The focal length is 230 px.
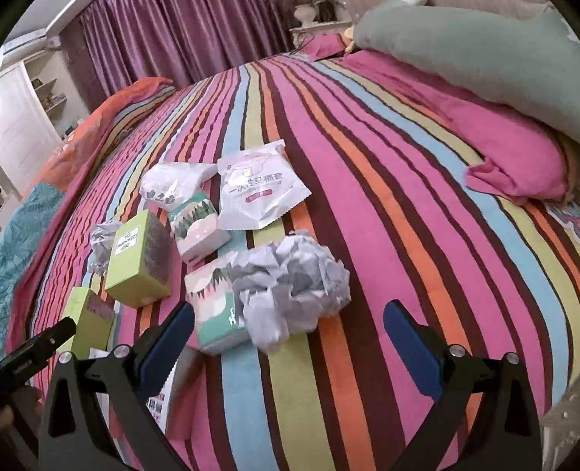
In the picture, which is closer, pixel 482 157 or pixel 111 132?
pixel 482 157

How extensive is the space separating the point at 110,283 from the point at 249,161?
0.625ft

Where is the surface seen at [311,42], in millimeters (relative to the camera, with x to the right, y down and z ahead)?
(97, -875, 781)

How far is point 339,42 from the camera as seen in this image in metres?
0.633

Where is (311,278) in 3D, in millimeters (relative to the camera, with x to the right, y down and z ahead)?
(12, 23, 121)

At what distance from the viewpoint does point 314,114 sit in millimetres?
359

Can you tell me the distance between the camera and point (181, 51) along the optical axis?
5.584 ft

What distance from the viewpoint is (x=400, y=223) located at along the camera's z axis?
0.187m

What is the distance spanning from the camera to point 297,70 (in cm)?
61.7

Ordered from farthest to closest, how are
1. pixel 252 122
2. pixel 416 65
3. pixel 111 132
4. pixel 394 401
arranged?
pixel 111 132 > pixel 252 122 > pixel 416 65 > pixel 394 401

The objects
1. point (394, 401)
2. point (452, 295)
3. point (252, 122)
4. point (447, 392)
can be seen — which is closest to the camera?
point (447, 392)

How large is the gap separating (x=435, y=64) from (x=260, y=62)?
1.057 metres

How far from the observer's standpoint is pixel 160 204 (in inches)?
10.18

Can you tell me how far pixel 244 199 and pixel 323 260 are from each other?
0.403ft

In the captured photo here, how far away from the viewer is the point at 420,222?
0.182 metres

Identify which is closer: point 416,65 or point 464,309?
point 464,309

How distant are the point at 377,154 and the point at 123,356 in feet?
0.941

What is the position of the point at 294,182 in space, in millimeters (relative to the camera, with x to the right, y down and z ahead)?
(5, -51, 219)

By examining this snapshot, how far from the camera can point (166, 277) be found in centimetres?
20.5

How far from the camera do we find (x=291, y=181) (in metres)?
0.219

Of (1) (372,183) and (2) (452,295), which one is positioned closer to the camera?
(2) (452,295)

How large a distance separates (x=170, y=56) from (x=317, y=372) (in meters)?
2.881

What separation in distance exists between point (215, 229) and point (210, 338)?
100 mm
